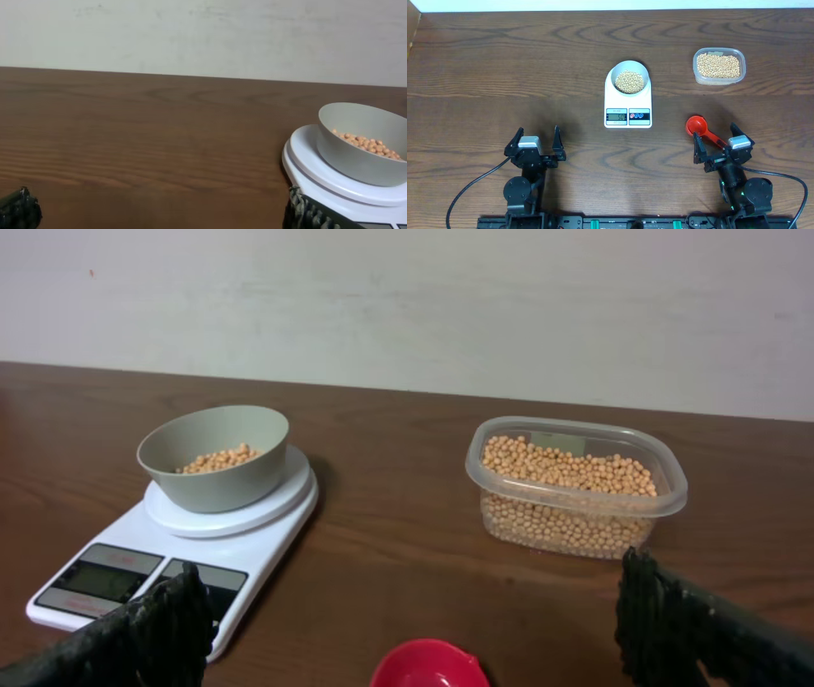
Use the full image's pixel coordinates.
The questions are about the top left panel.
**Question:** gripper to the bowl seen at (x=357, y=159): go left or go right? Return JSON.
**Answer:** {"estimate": "right"}

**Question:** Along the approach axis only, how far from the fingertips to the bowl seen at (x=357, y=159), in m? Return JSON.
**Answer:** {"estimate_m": 0.157}

